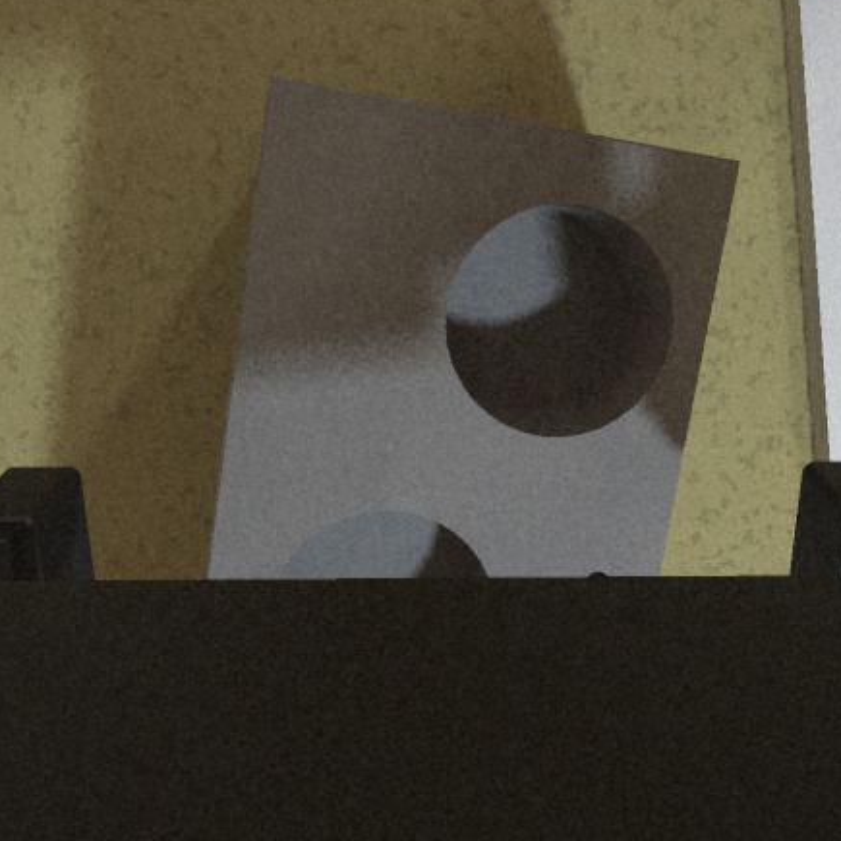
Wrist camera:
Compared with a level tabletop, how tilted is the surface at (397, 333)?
0 degrees

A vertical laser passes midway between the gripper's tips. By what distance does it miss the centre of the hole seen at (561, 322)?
4 cm

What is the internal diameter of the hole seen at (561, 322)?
4 cm

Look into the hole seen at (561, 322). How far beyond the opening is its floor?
2 cm

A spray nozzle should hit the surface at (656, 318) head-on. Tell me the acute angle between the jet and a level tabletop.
0 degrees

